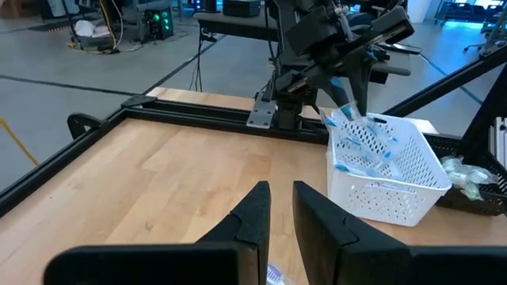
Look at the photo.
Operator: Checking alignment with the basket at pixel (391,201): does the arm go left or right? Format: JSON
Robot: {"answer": "right"}
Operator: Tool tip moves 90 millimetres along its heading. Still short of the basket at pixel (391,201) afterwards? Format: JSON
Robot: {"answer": true}
